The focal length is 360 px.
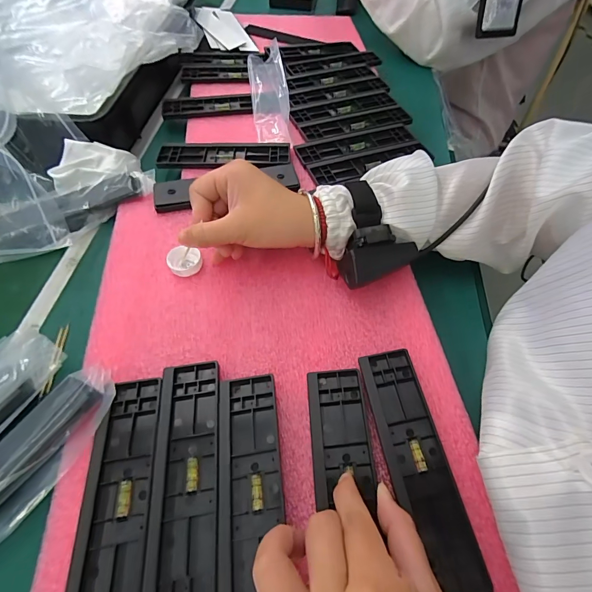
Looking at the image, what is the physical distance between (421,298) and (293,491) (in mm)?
197

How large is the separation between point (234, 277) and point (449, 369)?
0.698 feet

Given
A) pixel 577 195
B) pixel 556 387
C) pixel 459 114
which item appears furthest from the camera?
pixel 459 114

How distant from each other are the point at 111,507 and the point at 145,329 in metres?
0.134

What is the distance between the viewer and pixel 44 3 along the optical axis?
519 mm

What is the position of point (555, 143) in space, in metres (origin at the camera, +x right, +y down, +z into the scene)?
(0.221, -0.130, 0.281)

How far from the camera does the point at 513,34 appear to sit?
60.4 centimetres

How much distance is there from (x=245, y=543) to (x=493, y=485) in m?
0.158

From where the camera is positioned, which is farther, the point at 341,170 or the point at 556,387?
the point at 341,170

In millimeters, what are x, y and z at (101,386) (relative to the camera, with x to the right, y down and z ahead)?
(-143, 67, 290)

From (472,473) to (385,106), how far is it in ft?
1.584

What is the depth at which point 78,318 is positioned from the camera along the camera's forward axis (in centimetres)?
37.7

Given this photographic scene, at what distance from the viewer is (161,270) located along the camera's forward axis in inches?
14.31

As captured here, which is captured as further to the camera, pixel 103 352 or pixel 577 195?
pixel 103 352

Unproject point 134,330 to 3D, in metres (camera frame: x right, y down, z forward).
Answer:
(-0.137, 0.029, 0.331)

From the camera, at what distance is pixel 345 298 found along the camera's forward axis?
0.339 metres

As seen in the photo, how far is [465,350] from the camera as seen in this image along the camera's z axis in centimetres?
31.2

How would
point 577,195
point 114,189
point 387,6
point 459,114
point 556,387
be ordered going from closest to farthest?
point 556,387, point 577,195, point 114,189, point 387,6, point 459,114

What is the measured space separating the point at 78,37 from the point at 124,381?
49.7cm

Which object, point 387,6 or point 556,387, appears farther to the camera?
point 387,6

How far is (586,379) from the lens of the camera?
21.2cm

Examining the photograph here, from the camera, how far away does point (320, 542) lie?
0.620 ft

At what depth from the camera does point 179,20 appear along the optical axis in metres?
0.570
